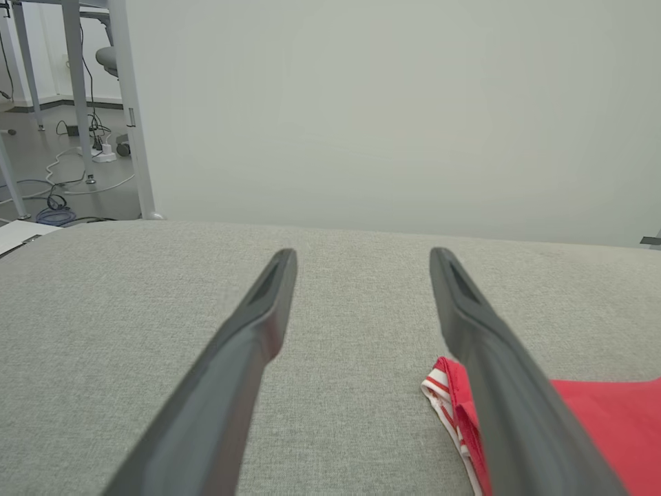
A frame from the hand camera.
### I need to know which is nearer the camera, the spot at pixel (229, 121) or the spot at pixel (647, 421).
The spot at pixel (229, 121) and the spot at pixel (647, 421) differ in depth, and the closer of them is the spot at pixel (647, 421).

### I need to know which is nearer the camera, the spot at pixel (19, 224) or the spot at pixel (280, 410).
The spot at pixel (19, 224) and the spot at pixel (280, 410) differ in depth, and the closer of them is the spot at pixel (280, 410).

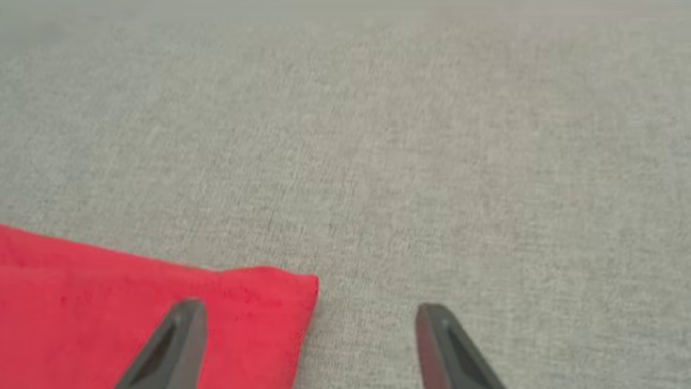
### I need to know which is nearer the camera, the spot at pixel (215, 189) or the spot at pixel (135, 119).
The spot at pixel (215, 189) and the spot at pixel (135, 119) differ in depth, and the closer of them is the spot at pixel (215, 189).

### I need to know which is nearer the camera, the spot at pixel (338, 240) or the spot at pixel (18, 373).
The spot at pixel (338, 240) and the spot at pixel (18, 373) differ in depth, and the closer of them is the spot at pixel (18, 373).

